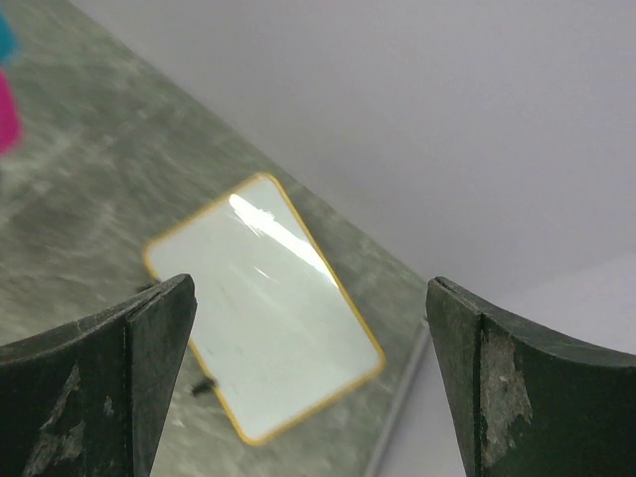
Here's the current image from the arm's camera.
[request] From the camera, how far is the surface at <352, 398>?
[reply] approx. 59.7 cm
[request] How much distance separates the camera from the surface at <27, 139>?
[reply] approx. 55.0 cm
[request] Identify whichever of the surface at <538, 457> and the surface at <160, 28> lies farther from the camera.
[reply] the surface at <160, 28>
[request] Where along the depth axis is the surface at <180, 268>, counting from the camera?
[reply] approx. 52.0 cm
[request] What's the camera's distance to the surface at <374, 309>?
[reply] approx. 67.8 cm
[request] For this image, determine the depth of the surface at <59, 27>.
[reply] approx. 64.1 cm
